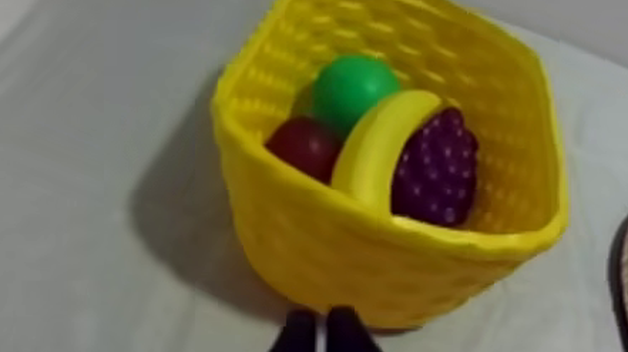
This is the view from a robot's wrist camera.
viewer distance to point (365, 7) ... 39.4cm.
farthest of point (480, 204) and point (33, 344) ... Point (480, 204).
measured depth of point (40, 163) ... 36.4cm.
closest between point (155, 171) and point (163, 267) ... Point (163, 267).
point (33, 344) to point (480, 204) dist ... 28.5cm.
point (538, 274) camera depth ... 35.5cm.
